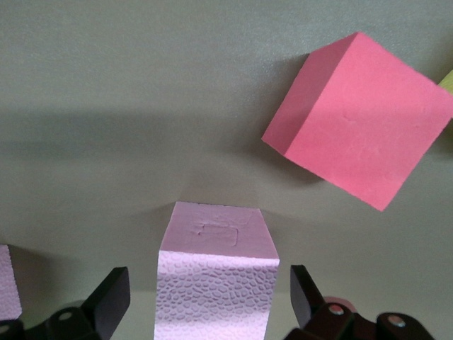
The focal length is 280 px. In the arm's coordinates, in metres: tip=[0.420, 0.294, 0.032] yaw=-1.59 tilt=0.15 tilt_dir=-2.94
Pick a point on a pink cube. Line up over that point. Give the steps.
Pink cube: at (15, 311)
Where the gripper would land: (210, 270)
Error right in the picture ≈ -0.146 m
Error up in the picture ≈ -0.050 m
Picture right, in the arm's axes = (cos(yaw), sin(yaw)) = (cos(-1.59), sin(-1.59)) = (-0.019, -1.000)
Picture up, in the arm's axes = (-sin(yaw), cos(yaw)) = (1.000, -0.019)
Move = error right × picture right + error up × picture up = -0.146 × (-0.019, -1.000) + (-0.050) × (1.000, -0.019) = (-0.047, 0.147) m
Target = tip + move = (0.420, 0.294) + (-0.047, 0.147) = (0.373, 0.441) m
Length of the move = √((-0.047)² + 0.147²) = 0.154 m
Lined up to begin with (within 0.02 m)? 0.154 ≥ 0.02, so no
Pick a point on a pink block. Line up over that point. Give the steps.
Pink block: at (359, 117)
Where the gripper would land: (210, 270)
Error right in the picture ≈ 0.070 m
Error up in the picture ≈ 0.091 m
Picture right, in the arm's axes = (cos(yaw), sin(yaw)) = (cos(-1.59), sin(-1.59)) = (-0.019, -1.000)
Picture up, in the arm's axes = (-sin(yaw), cos(yaw)) = (1.000, -0.019)
Move = error right × picture right + error up × picture up = 0.070 × (-0.019, -1.000) + 0.091 × (1.000, -0.019) = (0.090, -0.072) m
Target = tip + move = (0.420, 0.294) + (0.090, -0.072) = (0.510, 0.222) m
Length of the move = √(0.090² + (-0.072)²) = 0.115 m
Lined up to begin with (within 0.02 m)? 0.115 ≥ 0.02, so no
